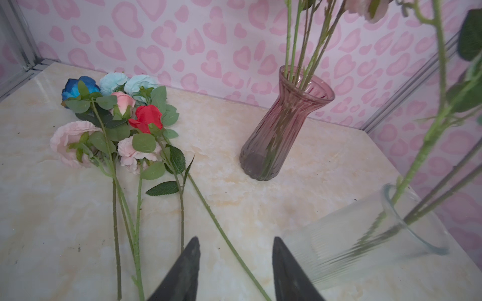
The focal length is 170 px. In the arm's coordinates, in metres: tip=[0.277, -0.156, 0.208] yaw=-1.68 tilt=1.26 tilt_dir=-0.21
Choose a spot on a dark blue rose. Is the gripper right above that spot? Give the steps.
Dark blue rose: at (71, 90)
Going straight down, the gripper lands at: (187, 296)
Gap right in the picture: about -0.290 m
Gap up in the picture: about 0.294 m
Picture right, in the arm's axes = (cos(yaw), sin(yaw)) = (cos(-1.68), sin(-1.68)) = (-0.109, -0.994)
Picture up, in the arm's axes = (-sin(yaw), cos(yaw)) = (0.994, -0.109)
Move = gap right * picture right + gap up * picture up = -0.290 * (-0.109, -0.994) + 0.294 * (0.994, -0.109) = (0.324, 0.256) m
Goal = tip + move = (0.277, -0.156) + (0.324, 0.256) = (0.601, 0.100) m
Length of the move = sqrt(0.324^2 + 0.256^2) = 0.413 m
Lined up (within 0.02 m)? 0.413 >= 0.02, so no
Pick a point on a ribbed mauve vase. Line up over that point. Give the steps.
Ribbed mauve vase: at (265, 149)
Going straight down, the gripper lands at: (187, 296)
Gap right in the picture: about 0.105 m
Gap up in the picture: about 0.208 m
Picture right, in the arm's axes = (cos(yaw), sin(yaw)) = (cos(-1.68), sin(-1.68)) = (-0.109, -0.994)
Picture up, in the arm's axes = (-sin(yaw), cos(yaw)) = (0.994, -0.109)
Move = gap right * picture right + gap up * picture up = 0.105 * (-0.109, -0.994) + 0.208 * (0.994, -0.109) = (0.195, -0.127) m
Goal = tip + move = (0.277, -0.156) + (0.195, -0.127) = (0.472, -0.283) m
Length of the move = sqrt(0.195^2 + (-0.127)^2) = 0.233 m
Lined up to begin with (within 0.02 m)? 0.233 >= 0.02, so no
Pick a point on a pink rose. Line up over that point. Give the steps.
Pink rose: at (67, 134)
Going straight down, the gripper lands at: (187, 296)
Gap right in the picture: about -0.223 m
Gap up in the picture: about 0.176 m
Picture right, in the arm's axes = (cos(yaw), sin(yaw)) = (cos(-1.68), sin(-1.68)) = (-0.109, -0.994)
Picture up, in the arm's axes = (-sin(yaw), cos(yaw)) = (0.994, -0.109)
Move = gap right * picture right + gap up * picture up = -0.223 * (-0.109, -0.994) + 0.176 * (0.994, -0.109) = (0.199, 0.202) m
Goal = tip + move = (0.277, -0.156) + (0.199, 0.202) = (0.476, 0.046) m
Length of the move = sqrt(0.199^2 + 0.202^2) = 0.284 m
Lined up to begin with (within 0.02 m)? 0.284 >= 0.02, so no
